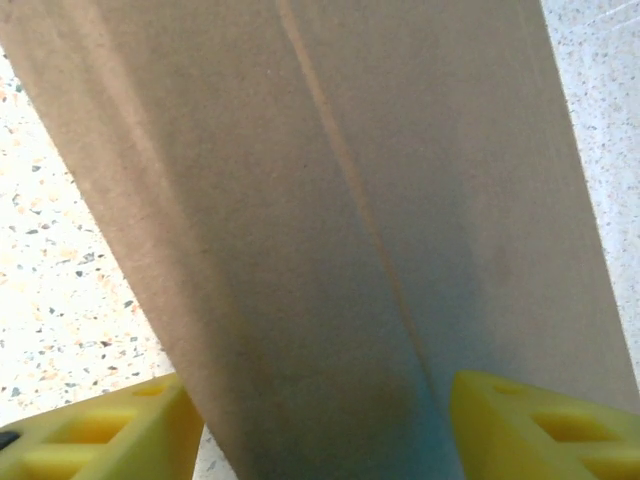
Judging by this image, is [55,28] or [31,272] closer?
[55,28]

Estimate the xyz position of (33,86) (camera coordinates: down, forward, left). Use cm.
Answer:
(-2.5, 6.1, 4.5)

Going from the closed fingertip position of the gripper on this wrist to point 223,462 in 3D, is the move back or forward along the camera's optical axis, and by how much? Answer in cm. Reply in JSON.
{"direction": "forward", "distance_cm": 6.1}

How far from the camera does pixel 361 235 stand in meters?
0.09

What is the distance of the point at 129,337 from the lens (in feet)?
0.46

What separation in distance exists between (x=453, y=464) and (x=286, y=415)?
54 millimetres

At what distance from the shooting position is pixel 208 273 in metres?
0.07

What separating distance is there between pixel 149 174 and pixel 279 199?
24 mm

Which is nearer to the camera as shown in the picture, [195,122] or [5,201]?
[195,122]

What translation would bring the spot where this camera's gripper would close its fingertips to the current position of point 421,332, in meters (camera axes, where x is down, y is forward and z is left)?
(-0.012, 0.008, -0.024)

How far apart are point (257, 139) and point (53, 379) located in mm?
112

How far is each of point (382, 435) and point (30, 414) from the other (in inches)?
4.42

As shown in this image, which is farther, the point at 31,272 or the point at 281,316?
the point at 31,272

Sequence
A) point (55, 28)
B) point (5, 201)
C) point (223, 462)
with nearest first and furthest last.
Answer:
point (55, 28), point (5, 201), point (223, 462)

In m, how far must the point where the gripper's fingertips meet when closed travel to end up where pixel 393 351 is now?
0.02

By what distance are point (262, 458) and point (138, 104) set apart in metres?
0.07

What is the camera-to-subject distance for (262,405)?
8.2 centimetres

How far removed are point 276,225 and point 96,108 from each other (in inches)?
1.47

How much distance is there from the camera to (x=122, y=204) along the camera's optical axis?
0.07m

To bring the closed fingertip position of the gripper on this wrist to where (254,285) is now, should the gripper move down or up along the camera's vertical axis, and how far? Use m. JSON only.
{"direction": "up", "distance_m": 0.026}

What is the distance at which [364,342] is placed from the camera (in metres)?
0.09

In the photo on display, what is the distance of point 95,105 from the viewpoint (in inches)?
2.49

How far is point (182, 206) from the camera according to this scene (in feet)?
0.23

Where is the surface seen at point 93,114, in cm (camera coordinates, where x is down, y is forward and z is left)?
(-2.1, 6.3, 3.7)

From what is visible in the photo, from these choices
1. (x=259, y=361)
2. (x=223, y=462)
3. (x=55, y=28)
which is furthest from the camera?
(x=223, y=462)

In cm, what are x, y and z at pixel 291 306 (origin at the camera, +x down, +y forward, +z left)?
(1.3, 8.4, 0.6)

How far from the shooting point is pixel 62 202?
12.9 centimetres
